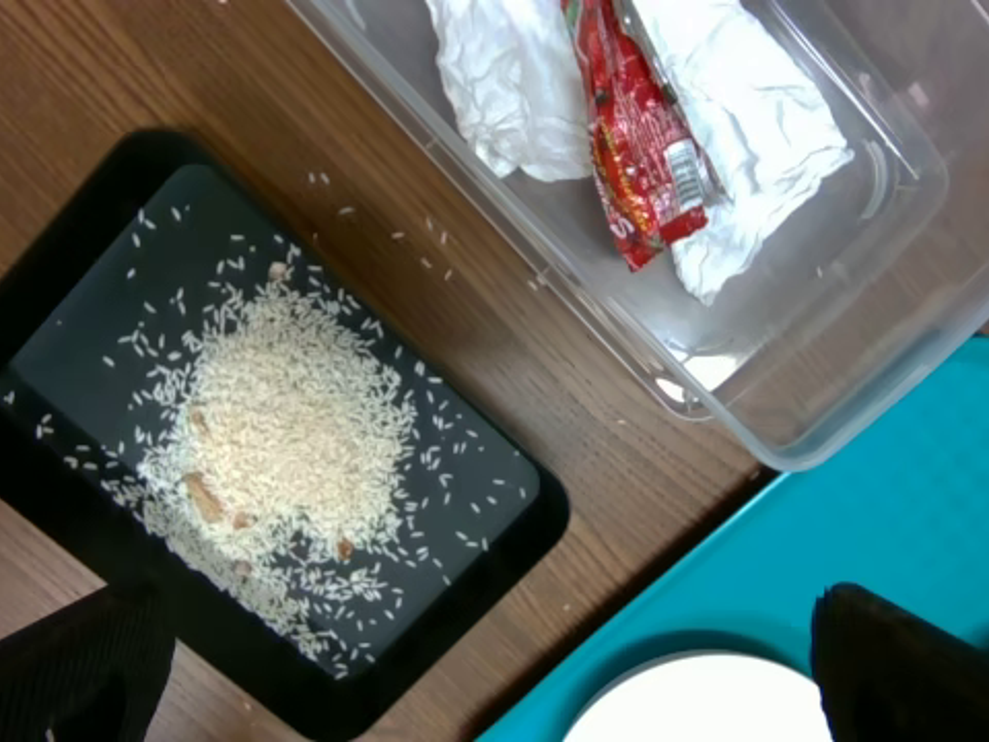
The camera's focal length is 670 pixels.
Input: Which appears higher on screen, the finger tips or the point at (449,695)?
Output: The finger tips
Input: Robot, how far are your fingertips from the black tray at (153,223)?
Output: Approx. 0.311 metres
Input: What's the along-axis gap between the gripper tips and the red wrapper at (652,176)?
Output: Approx. 0.256 metres
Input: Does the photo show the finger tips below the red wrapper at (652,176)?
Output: Yes
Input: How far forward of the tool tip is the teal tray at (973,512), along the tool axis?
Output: Approx. 0.239 metres
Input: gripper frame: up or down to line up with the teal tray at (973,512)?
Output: Down
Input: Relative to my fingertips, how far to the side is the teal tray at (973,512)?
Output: 0.276 metres to the right
